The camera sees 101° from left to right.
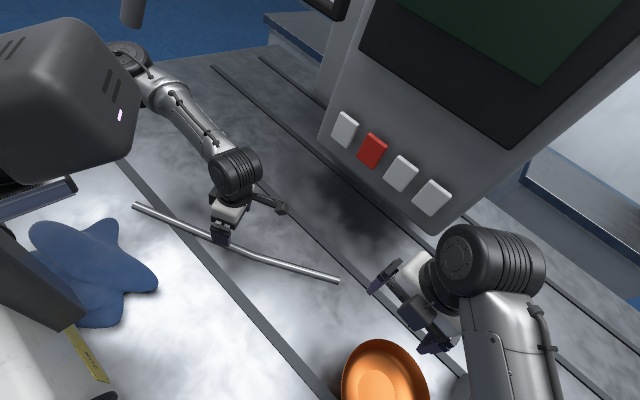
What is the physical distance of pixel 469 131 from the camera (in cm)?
51.8

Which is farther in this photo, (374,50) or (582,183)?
(582,183)

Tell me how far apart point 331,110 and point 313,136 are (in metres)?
0.372

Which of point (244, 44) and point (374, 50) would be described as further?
point (244, 44)

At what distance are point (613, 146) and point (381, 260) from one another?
4.122 meters

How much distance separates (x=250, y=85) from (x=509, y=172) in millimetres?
1036

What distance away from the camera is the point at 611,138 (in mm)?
3127

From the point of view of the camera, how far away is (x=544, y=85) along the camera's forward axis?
40.0 centimetres

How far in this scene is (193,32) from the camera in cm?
297.3

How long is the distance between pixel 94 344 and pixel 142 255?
0.609 feet

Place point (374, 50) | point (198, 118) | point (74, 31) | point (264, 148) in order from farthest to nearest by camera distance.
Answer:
point (264, 148), point (374, 50), point (198, 118), point (74, 31)

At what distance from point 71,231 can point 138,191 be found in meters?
0.166

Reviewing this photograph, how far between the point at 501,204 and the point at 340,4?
202.6 cm

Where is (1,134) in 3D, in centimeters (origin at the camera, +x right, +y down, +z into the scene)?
(-18.5, -3.8, 15.5)

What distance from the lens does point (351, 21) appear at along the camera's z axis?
3.282 ft

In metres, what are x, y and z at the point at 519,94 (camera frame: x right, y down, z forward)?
(0.318, -0.168, 0.424)

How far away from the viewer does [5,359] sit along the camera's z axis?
0.792 ft

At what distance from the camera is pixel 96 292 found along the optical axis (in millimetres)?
535

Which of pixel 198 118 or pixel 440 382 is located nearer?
pixel 198 118

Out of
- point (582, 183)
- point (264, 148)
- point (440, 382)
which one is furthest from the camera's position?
point (582, 183)

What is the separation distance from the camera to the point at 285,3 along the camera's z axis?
4.394m

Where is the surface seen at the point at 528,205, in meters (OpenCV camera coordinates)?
(1.555, 0.041, 1.983)

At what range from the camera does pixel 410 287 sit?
0.332 m
